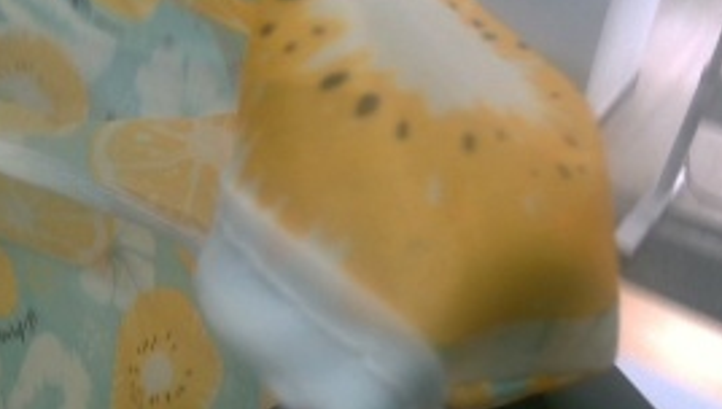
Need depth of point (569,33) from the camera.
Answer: approximately 1.63 m
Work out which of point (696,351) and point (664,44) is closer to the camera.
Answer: point (696,351)
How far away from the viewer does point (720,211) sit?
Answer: approximately 1.60 m
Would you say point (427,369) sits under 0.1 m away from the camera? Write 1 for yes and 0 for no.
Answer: 1
